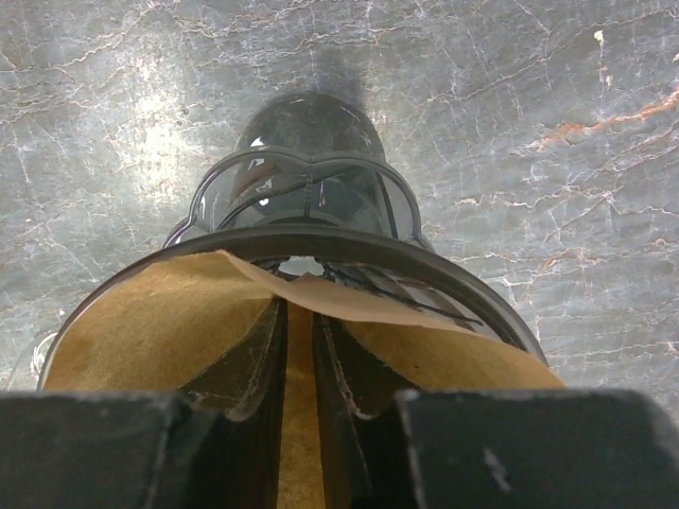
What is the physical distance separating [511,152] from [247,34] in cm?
16.7

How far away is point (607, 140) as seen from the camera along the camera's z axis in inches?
11.04

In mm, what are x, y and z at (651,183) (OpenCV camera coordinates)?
(192, -44, 295)

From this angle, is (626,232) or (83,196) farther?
(626,232)

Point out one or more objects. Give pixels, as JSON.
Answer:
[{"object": "brown coffee filter", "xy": [166, 319]}, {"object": "dripper", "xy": [451, 280]}]

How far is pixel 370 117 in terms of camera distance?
0.873 ft

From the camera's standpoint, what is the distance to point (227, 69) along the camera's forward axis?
9.82 inches

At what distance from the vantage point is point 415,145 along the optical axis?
0.276 metres

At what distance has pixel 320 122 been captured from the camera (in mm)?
260

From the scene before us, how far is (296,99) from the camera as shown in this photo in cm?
25.8

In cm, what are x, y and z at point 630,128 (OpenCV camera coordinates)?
(16.9, -7.3, 27.8)

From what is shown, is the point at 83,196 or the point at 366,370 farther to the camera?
the point at 83,196

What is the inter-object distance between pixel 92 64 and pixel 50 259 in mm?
137

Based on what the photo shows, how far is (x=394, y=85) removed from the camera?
25.9 cm

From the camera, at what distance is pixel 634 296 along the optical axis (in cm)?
33.4

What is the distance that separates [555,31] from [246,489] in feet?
0.898

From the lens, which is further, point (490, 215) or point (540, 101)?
point (490, 215)

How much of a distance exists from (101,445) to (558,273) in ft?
1.101
